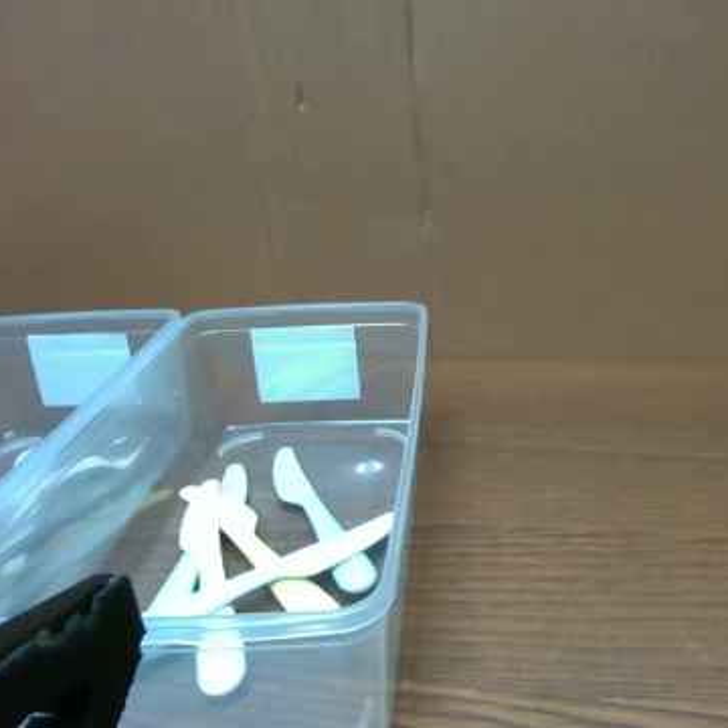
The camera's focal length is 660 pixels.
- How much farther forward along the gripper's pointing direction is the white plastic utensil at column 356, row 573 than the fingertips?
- 209 millimetres.
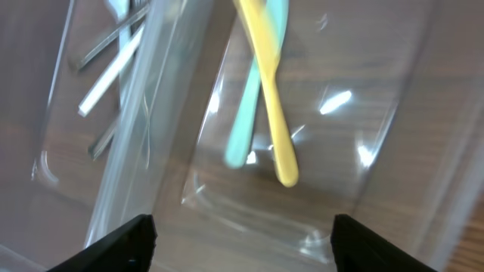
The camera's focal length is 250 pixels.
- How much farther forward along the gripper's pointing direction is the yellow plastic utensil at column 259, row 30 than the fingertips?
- 176 millimetres.
